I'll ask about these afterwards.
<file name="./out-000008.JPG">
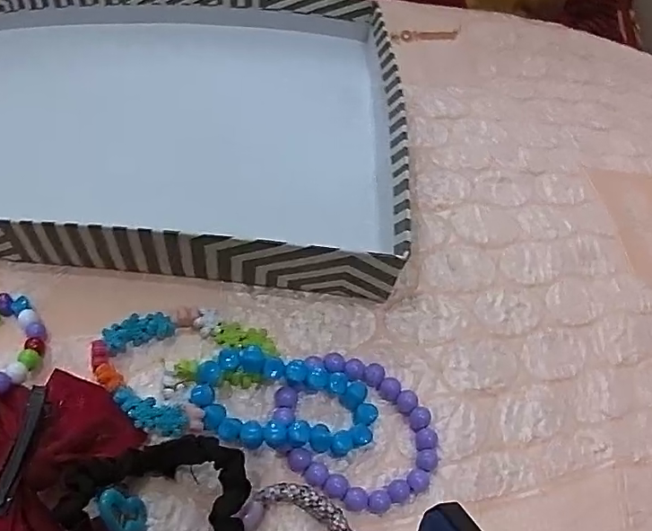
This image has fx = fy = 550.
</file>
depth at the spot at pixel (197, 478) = 193 millimeters
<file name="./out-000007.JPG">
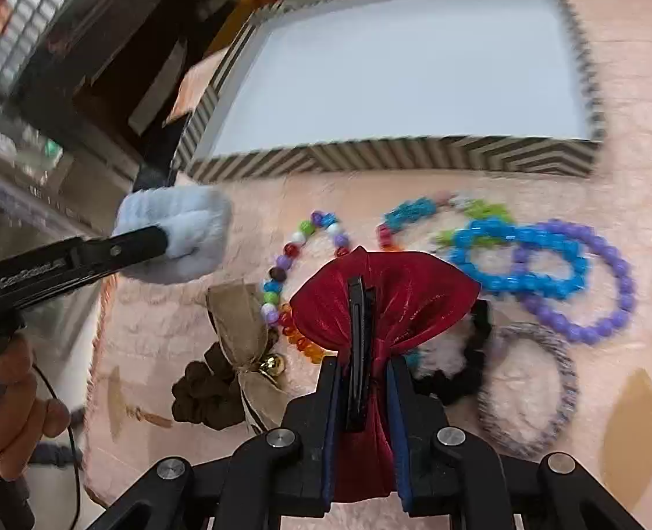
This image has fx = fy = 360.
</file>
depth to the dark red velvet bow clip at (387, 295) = 126 millimeters
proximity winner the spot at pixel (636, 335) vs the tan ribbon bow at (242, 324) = the spot at pixel (636, 335)
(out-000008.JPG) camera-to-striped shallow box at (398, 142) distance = 284 millimeters
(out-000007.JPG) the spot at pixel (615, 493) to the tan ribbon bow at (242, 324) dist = 220 millimeters
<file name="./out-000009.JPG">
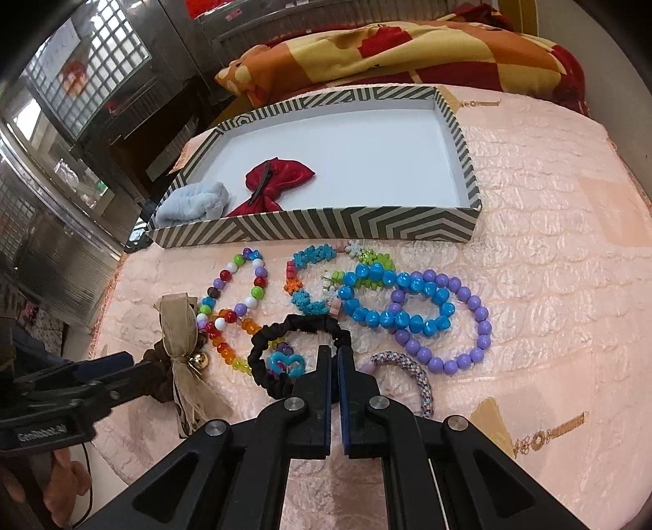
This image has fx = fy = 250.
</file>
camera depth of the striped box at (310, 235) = 189 millimeters
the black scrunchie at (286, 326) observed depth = 157 millimeters
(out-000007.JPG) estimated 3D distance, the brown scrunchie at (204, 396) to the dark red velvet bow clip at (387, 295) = 141 millimeters
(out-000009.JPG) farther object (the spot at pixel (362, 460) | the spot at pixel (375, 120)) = the spot at pixel (375, 120)
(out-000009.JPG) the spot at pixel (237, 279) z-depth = 199 millimeters
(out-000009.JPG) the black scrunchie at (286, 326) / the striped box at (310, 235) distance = 74 millimeters
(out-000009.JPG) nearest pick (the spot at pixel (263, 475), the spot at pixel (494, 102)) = the spot at pixel (263, 475)
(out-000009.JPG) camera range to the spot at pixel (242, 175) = 266 millimeters
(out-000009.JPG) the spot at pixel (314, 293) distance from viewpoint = 175 millimeters
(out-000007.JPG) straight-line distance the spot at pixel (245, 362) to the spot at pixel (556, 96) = 259 millimeters
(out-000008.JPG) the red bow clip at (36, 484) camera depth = 163 millimeters
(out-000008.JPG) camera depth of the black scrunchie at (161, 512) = 182 millimeters
